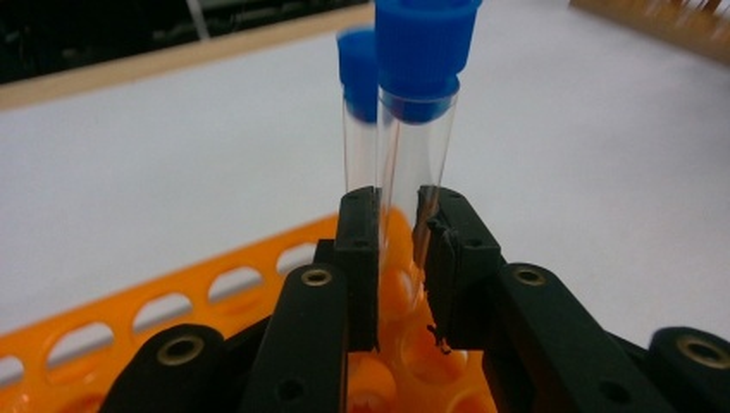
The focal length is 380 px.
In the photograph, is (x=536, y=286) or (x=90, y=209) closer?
(x=536, y=286)

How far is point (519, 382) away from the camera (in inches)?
2.63

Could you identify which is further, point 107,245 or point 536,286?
point 107,245

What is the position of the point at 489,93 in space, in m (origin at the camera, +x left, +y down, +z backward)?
(-0.095, -0.087, -0.285)

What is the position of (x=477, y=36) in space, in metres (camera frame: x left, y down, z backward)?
(-0.107, -0.161, -0.352)

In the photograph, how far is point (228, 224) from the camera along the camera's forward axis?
0.660 ft

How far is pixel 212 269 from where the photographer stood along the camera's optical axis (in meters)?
0.12

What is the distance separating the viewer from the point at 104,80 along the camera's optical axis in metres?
0.35

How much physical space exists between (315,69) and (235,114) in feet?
0.28

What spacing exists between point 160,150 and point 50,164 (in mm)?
69

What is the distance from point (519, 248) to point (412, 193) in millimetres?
133

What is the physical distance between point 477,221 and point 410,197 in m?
0.02

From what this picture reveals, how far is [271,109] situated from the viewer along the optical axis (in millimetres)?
277

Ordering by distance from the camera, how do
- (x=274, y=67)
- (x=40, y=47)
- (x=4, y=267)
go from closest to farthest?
1. (x=4, y=267)
2. (x=274, y=67)
3. (x=40, y=47)

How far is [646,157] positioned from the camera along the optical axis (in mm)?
231

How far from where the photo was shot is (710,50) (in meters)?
0.31

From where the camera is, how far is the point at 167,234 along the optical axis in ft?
0.65
